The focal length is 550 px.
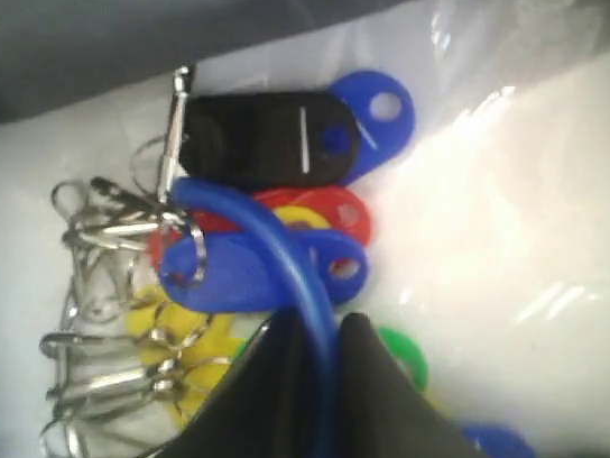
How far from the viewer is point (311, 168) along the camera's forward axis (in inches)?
4.85

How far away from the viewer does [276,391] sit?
0.086 meters

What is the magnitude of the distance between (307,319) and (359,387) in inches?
0.89

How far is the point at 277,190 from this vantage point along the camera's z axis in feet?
0.408

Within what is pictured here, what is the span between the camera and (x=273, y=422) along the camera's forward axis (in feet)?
0.258

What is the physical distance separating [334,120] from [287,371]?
0.189 feet

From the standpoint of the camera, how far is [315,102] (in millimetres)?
123

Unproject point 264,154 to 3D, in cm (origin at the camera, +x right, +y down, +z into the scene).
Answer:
(-0.9, -1.7, 12.3)

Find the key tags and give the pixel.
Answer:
(219, 274)

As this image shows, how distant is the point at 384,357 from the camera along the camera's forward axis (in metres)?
0.098

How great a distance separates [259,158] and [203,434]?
0.065m

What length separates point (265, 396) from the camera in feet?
0.275

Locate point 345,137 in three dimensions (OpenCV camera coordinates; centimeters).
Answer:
(0.9, -2.1, 12.4)

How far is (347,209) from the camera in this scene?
12.8cm
